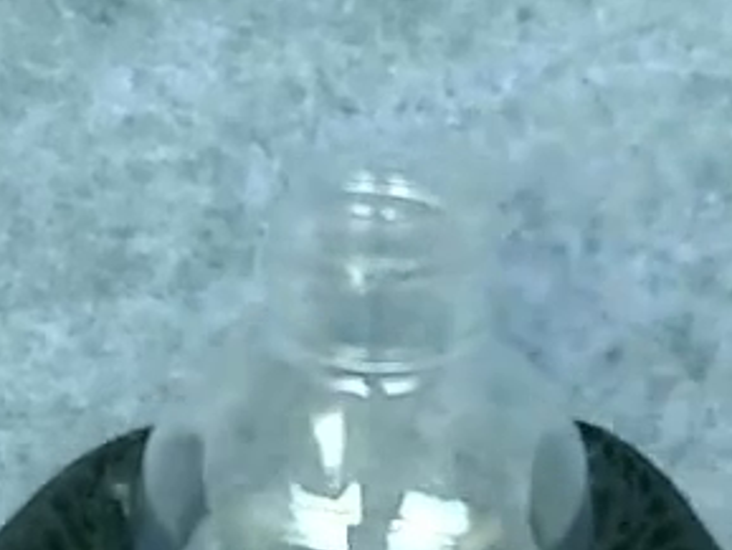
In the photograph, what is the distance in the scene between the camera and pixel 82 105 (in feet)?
0.369

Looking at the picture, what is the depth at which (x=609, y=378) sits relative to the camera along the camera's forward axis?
12.2 centimetres

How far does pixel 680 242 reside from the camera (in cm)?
11.4

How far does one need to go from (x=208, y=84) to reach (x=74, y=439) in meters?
0.046

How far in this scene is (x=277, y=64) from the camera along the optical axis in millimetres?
109

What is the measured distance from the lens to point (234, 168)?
114mm

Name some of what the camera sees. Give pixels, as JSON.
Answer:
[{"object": "clear bottle", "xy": [360, 523]}]

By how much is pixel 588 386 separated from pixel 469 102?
3.5cm

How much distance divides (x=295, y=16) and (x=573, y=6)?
26mm

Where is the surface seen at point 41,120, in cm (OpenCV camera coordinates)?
(-3.2, -1.5, 11.4)

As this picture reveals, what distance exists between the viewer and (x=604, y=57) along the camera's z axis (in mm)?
106

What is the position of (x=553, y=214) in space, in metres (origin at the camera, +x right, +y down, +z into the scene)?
(0.019, -0.006, 0.114)

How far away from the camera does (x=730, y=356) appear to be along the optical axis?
12.0cm

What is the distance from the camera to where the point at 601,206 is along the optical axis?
0.370ft
